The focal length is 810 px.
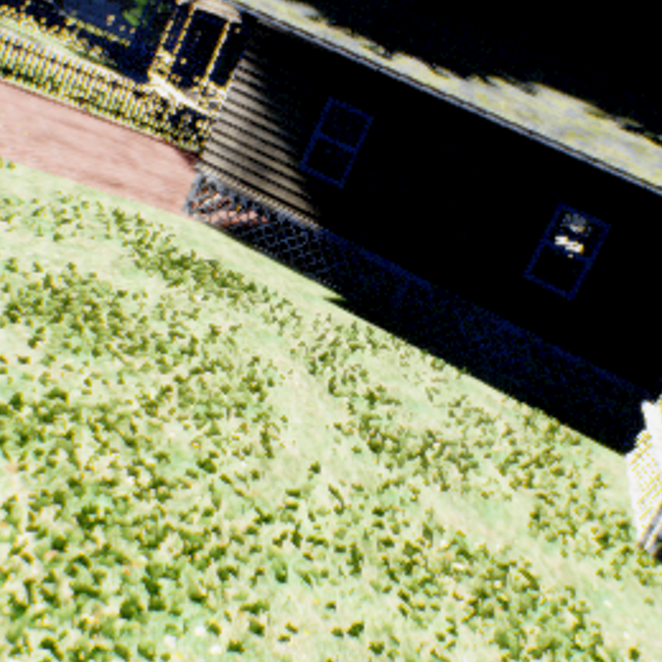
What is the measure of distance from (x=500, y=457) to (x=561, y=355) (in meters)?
4.49

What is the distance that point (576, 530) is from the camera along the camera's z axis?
10.4m

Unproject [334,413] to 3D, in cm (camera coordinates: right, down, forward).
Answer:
(6, 100, 1058)

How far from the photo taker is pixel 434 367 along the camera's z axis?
1442 cm

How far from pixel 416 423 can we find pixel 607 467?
4.02 metres

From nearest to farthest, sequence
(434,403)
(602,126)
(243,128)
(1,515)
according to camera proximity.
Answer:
1. (1,515)
2. (434,403)
3. (602,126)
4. (243,128)

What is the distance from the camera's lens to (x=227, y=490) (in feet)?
25.3

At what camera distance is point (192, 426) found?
28.1 ft

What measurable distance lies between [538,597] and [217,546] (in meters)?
3.45

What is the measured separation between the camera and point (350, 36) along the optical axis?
15206 millimetres

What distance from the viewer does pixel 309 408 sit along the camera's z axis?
10.4m

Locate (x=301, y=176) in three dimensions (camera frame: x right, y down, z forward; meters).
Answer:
(-0.59, -3.23, 16.50)

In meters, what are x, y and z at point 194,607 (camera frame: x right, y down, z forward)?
(-0.96, 1.91, 6.02)

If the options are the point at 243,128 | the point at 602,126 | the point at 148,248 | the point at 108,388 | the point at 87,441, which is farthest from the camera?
the point at 243,128

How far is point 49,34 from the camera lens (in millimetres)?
42317

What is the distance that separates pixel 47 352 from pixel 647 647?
678cm

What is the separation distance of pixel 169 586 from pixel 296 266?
11.3 metres

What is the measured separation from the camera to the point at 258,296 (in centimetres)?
1385

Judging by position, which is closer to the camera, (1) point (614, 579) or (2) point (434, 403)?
(1) point (614, 579)

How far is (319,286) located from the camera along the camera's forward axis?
16.6 m

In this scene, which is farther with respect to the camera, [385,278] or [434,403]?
[385,278]

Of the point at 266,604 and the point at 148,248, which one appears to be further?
the point at 148,248

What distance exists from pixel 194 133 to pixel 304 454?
19555 millimetres
